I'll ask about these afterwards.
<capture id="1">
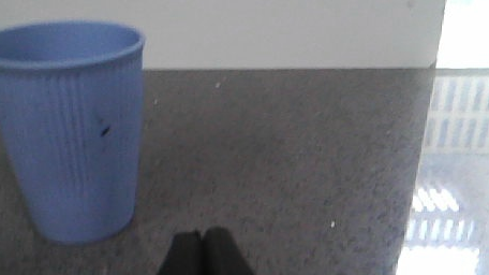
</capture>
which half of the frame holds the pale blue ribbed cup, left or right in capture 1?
left
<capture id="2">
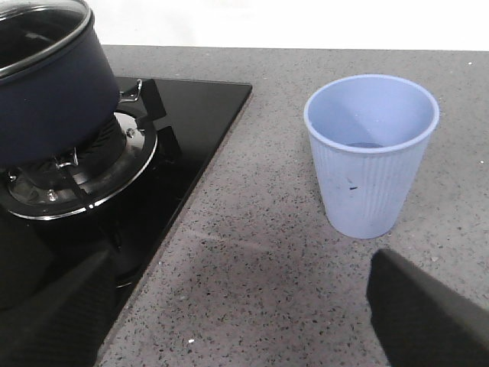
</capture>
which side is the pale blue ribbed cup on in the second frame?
right
